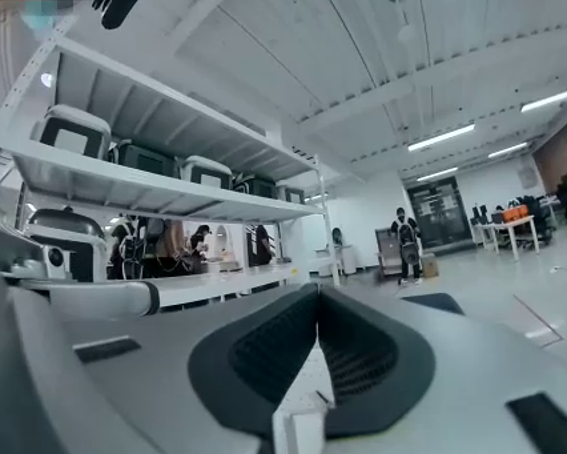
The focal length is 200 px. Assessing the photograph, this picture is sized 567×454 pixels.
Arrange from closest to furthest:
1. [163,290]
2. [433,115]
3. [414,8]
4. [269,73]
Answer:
[163,290] < [414,8] < [269,73] < [433,115]

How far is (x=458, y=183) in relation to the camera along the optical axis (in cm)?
342.2

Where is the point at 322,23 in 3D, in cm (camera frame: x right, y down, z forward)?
(25.9, -164.3, 109.4)

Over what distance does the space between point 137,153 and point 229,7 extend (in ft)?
4.295

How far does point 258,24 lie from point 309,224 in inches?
179.27

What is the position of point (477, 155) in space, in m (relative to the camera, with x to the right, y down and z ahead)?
(4.301, -1.412, 3.027)

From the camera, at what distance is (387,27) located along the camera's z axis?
3.431ft

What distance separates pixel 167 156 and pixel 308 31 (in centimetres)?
151.9

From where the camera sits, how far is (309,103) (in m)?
2.130

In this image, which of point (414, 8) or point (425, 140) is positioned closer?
point (414, 8)

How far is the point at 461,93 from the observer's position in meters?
1.689

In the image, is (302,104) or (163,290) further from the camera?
(302,104)

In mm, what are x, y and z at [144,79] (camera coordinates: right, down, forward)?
(-621, -575, 636)

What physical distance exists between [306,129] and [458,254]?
435.2cm

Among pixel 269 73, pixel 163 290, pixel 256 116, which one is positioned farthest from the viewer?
pixel 256 116

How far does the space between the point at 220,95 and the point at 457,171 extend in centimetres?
492.9

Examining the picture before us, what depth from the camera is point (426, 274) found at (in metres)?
3.279

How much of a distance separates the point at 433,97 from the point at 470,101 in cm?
78.1

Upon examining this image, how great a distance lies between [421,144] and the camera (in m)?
2.491

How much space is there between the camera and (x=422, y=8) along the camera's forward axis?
78.3 cm

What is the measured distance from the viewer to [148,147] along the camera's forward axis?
780 millimetres

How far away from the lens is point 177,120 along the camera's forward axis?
3.049 ft

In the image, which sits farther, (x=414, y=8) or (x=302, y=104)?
(x=302, y=104)
